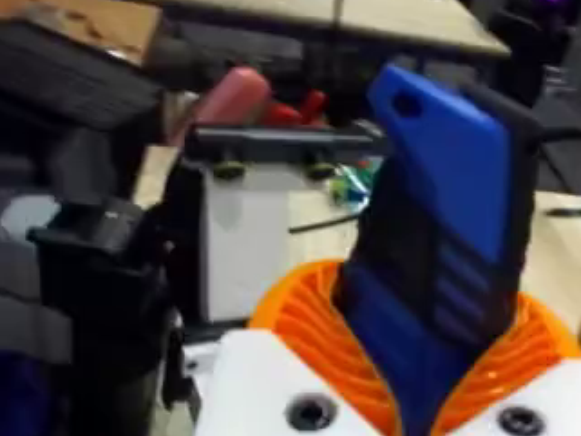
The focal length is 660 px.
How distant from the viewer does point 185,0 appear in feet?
6.931

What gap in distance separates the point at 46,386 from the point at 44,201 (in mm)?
156

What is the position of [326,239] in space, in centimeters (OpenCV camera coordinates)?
(5.0, 3.0, 89.9)

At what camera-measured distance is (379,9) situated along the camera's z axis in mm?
2394

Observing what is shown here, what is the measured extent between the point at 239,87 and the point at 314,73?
121.8cm

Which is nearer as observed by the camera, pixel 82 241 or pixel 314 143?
pixel 314 143

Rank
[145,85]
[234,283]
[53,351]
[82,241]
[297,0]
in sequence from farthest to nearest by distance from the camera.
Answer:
[297,0] > [145,85] > [53,351] > [82,241] > [234,283]

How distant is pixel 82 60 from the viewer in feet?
3.999

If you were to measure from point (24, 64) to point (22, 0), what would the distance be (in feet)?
2.515

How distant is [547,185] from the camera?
117.65 inches

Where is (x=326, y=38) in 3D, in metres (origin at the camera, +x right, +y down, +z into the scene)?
(0.123, -0.590, 2.200)

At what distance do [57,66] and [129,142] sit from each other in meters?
0.209

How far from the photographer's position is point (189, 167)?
424 millimetres

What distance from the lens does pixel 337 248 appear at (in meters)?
0.882

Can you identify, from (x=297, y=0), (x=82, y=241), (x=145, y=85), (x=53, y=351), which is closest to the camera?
(x=82, y=241)

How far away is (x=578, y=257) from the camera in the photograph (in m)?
0.962

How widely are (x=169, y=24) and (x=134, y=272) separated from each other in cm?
173.6

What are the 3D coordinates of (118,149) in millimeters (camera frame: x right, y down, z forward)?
(-259, -105, 1078)

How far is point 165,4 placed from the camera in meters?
2.107

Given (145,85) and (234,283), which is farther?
(145,85)

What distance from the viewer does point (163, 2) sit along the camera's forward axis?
6.908 feet

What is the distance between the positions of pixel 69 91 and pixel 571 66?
358.9 centimetres
